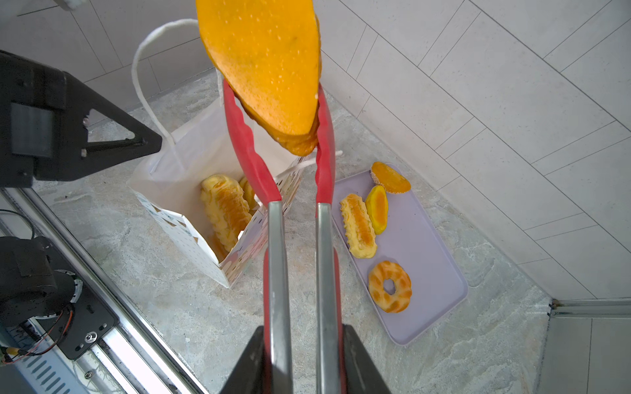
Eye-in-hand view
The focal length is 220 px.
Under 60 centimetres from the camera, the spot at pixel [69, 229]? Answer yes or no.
yes
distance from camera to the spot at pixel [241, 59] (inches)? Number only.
4.1
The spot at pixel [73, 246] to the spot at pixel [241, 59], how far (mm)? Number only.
498
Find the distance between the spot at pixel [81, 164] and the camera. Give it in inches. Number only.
7.0
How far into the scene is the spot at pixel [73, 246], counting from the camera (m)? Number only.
0.398
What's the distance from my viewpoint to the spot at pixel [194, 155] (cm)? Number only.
28.2
